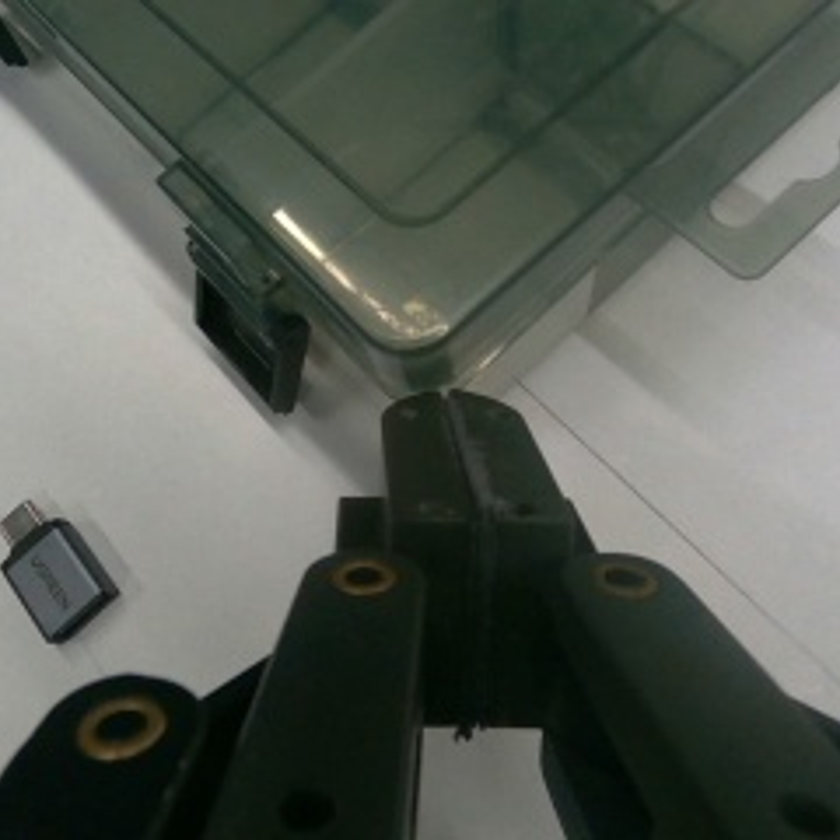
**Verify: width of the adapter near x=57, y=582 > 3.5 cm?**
no

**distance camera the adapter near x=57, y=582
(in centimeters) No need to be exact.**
14 cm

